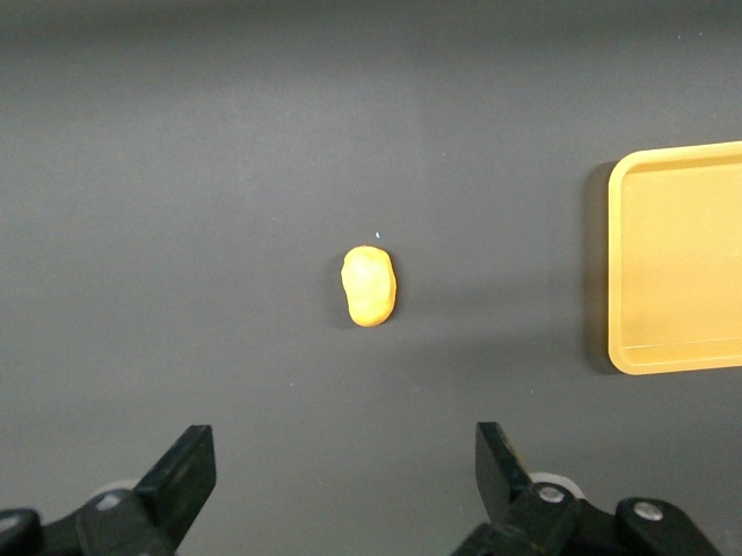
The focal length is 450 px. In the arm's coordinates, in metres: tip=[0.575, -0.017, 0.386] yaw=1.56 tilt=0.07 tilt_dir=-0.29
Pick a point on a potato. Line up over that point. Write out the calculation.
Potato: pixel (368, 286)
Spot straight below the gripper: (371, 291)
Error right in the picture ≈ -0.004 m
Error up in the picture ≈ 0.005 m
Picture right, in the arm's axes = (cos(yaw), sin(yaw)) = (cos(1.56), sin(1.56)) = (0.011, 1.000)
Picture up, in the arm's axes = (-sin(yaw), cos(yaw)) = (-1.000, 0.011)
Move = error right × picture right + error up × picture up = -0.004 × (0.011, 1.000) + 0.005 × (-1.000, 0.011) = (-0.005, -0.004) m
New position = tip + move = (0.575, -0.017) + (-0.005, -0.004) = (0.570, -0.021) m
Distance to move = √((-0.005)² + (-0.004)²) = 0.006 m
Already lined up (within 0.02 m)? 0.006 < 0.02, so yes
